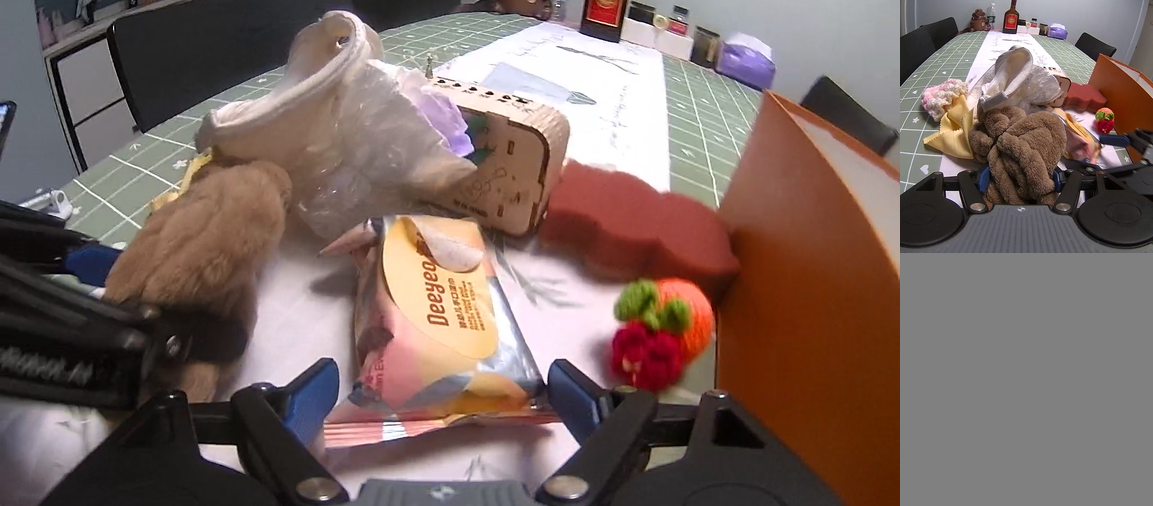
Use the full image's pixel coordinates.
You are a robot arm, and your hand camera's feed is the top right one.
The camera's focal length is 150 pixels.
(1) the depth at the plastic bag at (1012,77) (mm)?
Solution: 176 mm
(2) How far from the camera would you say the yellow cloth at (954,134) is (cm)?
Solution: 17.2 cm
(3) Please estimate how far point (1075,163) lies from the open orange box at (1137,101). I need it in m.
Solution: 0.193 m
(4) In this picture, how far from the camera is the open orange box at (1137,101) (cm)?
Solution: 22.1 cm
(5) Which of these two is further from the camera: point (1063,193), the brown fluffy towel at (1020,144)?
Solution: the brown fluffy towel at (1020,144)
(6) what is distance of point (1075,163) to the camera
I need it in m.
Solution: 0.166 m
